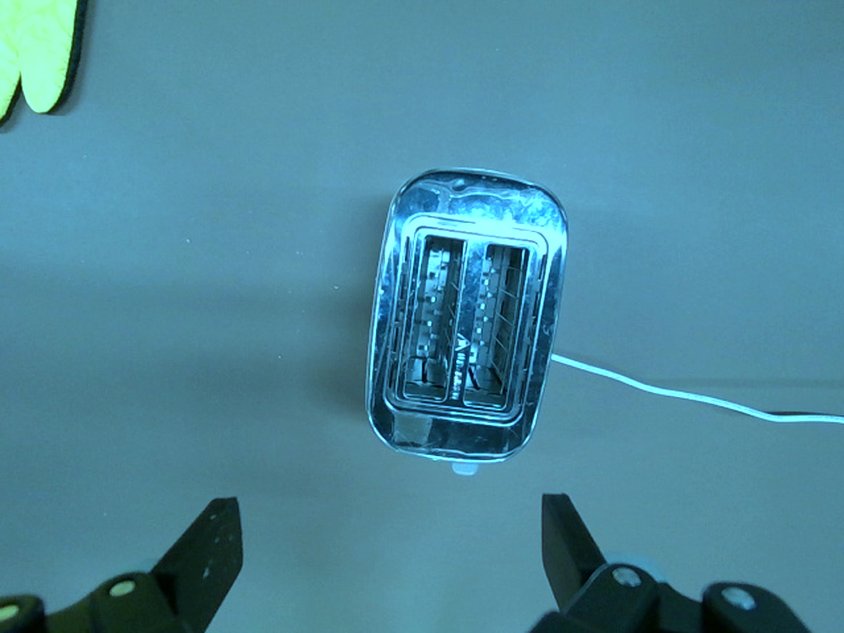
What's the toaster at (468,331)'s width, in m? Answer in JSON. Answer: {"answer_m": 0.154}
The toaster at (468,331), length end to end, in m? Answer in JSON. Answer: {"answer_m": 0.248}
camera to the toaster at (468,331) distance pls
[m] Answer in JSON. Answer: {"answer_m": 0.433}
